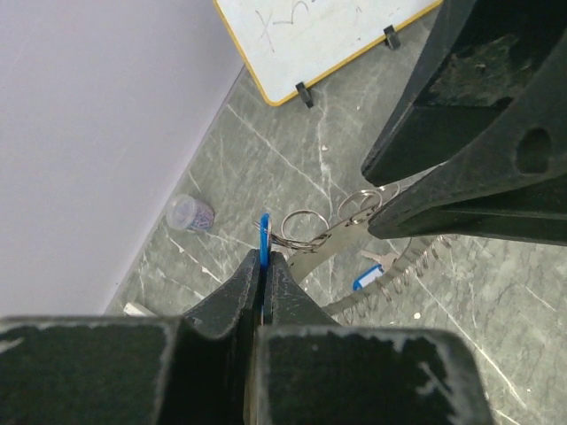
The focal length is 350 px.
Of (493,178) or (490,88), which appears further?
(490,88)

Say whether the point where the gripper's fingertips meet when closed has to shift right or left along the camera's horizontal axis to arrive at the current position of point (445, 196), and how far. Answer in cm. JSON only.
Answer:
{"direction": "right", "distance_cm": 4.2}

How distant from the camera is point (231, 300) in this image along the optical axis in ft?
0.290

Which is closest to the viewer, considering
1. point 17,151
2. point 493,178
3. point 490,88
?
point 493,178

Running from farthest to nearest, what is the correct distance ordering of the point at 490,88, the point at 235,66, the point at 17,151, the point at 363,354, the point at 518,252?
the point at 235,66, the point at 17,151, the point at 518,252, the point at 490,88, the point at 363,354

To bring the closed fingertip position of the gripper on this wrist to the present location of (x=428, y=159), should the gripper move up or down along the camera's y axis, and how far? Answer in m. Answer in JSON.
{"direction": "up", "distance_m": 0.040}

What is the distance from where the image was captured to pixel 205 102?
677 millimetres

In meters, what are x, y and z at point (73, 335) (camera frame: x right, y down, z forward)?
(-0.020, 0.012, 0.033)

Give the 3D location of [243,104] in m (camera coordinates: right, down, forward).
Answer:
(-0.073, -0.205, 0.646)

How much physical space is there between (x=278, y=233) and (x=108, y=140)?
32.6cm

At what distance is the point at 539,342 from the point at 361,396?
0.393 metres

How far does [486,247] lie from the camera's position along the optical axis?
0.371m

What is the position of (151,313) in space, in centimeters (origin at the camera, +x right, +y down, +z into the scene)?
(-22.8, 17.2, 59.9)

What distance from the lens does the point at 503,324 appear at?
0.344m

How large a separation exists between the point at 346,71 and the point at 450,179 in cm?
50.6

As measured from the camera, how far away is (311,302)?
88 millimetres

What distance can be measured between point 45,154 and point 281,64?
384mm

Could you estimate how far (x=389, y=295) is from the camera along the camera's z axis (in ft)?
1.341

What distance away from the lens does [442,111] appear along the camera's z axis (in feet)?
0.356

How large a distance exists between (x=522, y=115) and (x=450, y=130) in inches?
2.13

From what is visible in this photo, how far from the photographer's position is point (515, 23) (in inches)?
3.23

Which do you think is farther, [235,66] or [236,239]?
[235,66]

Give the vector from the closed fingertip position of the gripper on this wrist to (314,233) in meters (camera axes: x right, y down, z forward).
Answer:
(0.044, 0.007, 0.338)

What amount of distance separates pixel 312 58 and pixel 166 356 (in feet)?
1.831

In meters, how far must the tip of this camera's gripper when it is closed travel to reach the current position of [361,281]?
0.304

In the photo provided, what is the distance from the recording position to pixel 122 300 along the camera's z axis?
26.00 inches

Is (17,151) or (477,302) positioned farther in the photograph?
(17,151)
